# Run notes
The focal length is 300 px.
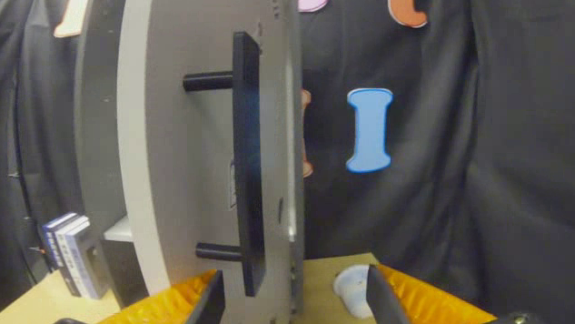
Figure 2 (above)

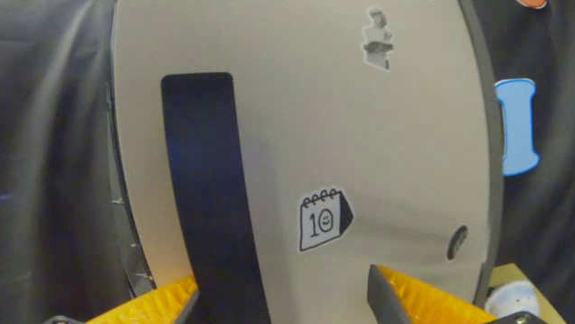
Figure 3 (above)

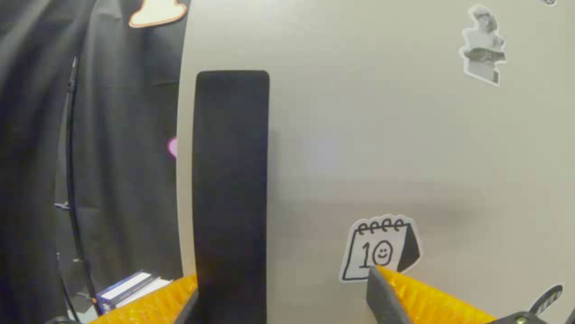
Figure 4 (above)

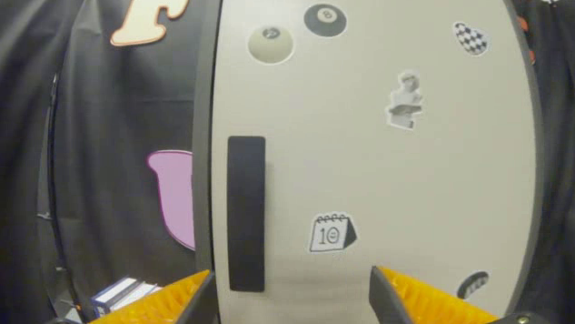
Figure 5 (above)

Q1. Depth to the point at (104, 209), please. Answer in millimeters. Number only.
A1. 648

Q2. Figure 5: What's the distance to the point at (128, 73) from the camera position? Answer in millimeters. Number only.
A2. 651

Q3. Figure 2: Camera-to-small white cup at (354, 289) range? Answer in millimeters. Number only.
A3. 688

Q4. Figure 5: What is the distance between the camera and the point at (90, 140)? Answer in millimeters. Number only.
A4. 634

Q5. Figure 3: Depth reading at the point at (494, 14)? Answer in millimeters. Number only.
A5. 619

